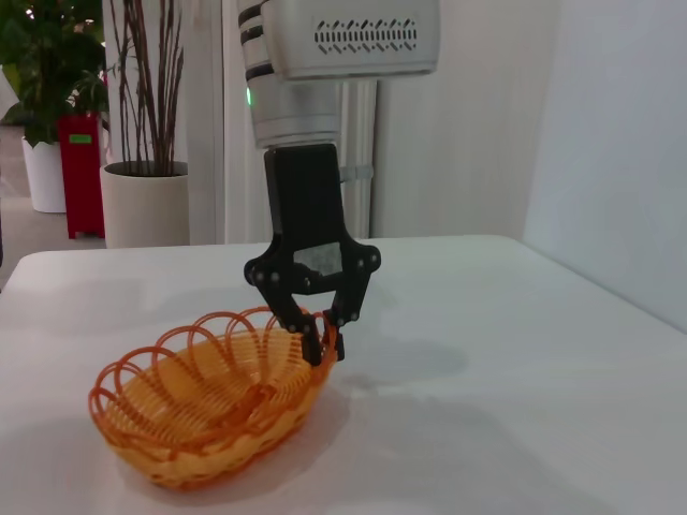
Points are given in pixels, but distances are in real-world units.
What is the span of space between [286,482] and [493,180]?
0.968m

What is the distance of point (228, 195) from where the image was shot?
1.814 m

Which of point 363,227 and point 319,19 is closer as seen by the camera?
point 319,19

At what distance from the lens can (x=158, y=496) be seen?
340mm

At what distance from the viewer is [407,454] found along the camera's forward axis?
383mm

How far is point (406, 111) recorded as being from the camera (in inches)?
66.00

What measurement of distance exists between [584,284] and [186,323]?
407mm

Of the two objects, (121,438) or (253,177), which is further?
(253,177)

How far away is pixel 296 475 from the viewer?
36.1cm

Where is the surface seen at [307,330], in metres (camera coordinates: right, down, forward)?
(-0.026, 0.044, 0.392)

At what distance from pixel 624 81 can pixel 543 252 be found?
22.1 centimetres

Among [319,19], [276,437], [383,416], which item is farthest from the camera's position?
[383,416]

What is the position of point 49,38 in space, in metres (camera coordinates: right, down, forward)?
(-1.228, -0.904, 2.684)

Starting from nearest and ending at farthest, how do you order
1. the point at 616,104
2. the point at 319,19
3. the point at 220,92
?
the point at 319,19 < the point at 616,104 < the point at 220,92

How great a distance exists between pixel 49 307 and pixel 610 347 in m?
0.476

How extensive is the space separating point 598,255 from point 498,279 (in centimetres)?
10.7

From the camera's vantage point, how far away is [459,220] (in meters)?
1.389

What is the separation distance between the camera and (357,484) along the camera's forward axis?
0.356 m

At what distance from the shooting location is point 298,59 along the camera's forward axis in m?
0.313

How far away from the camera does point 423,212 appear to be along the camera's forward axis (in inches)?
62.72

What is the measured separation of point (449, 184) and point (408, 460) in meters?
1.112

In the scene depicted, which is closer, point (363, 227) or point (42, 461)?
point (42, 461)

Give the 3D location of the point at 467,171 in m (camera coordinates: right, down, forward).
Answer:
(0.241, -0.181, 1.341)
